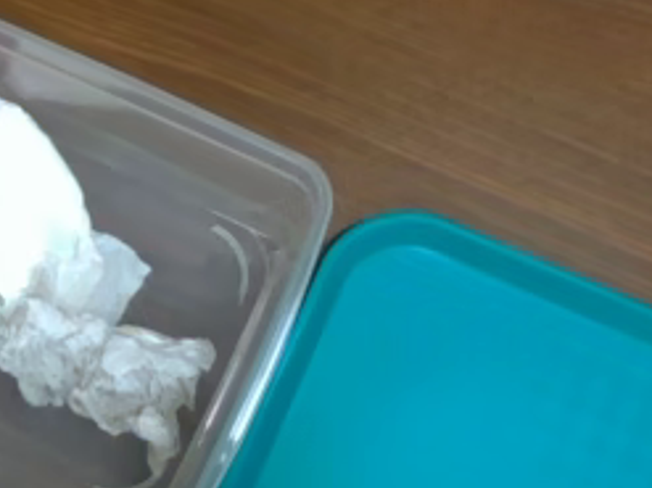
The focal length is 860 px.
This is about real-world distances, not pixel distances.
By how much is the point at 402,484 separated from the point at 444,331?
0.079 metres

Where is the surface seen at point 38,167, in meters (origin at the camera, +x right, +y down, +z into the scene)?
(-0.137, -0.037, 0.398)

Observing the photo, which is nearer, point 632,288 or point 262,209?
point 262,209

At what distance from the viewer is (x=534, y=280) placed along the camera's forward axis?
0.451 metres

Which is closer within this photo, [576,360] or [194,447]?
[194,447]

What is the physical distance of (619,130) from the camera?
483mm

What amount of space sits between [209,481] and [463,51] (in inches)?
10.55

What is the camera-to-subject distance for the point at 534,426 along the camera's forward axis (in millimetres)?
441

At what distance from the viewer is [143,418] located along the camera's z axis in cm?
39.6

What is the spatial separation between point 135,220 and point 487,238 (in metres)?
0.177

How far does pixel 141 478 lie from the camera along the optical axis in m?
0.406

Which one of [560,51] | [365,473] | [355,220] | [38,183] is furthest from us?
[560,51]

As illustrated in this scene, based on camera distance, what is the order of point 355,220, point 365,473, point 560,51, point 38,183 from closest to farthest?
point 38,183
point 365,473
point 355,220
point 560,51

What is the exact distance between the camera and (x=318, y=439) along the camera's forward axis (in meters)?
0.425

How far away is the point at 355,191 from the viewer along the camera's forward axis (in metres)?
0.459

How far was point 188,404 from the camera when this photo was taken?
1.348 feet

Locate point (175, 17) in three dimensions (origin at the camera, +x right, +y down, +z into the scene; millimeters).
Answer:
(-83, -123, 468)

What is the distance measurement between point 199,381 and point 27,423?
0.291ft

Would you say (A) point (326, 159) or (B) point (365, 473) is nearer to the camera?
(B) point (365, 473)

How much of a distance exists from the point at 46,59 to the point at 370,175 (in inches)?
7.01

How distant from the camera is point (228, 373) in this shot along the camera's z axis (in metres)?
0.416

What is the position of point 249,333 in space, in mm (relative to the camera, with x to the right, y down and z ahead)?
(-39, 44, 420)
